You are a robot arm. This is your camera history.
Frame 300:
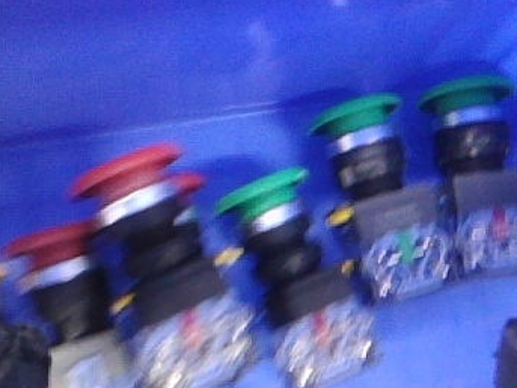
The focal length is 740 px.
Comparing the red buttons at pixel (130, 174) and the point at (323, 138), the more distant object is the point at (323, 138).
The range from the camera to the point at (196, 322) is 9.1 inches.
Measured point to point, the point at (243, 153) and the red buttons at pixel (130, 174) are 3.1 inches apart.
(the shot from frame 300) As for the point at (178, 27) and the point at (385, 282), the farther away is the point at (385, 282).
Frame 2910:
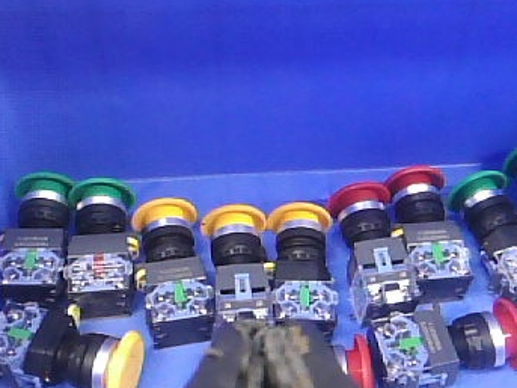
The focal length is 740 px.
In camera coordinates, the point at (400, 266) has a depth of 15.9 inches.
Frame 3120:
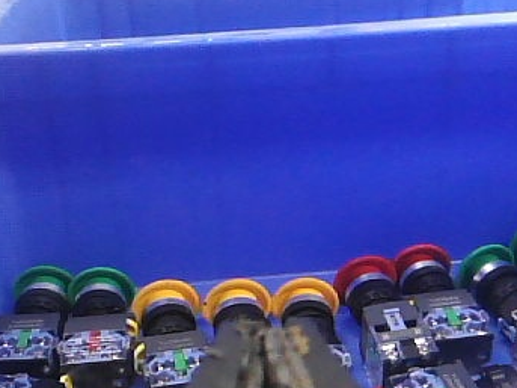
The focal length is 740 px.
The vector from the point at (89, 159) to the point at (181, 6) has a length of 13.4 inches.
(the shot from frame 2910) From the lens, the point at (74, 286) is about 15.5 inches away.
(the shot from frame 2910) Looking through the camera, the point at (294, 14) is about 15.5 inches away.
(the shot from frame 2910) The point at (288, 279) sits 15.8 inches from the camera.
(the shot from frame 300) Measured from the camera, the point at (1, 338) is 3.9 inches away.
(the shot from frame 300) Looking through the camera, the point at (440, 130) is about 11.6 inches away.
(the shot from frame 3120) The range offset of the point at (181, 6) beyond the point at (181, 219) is 10.8 inches.
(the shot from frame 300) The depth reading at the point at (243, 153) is 11.8 inches.
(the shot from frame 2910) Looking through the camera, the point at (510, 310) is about 15.1 inches away.
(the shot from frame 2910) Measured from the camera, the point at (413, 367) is 14.7 inches away.
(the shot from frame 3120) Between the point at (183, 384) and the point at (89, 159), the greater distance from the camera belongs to the point at (89, 159).
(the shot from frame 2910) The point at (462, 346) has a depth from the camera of 15.0 inches.
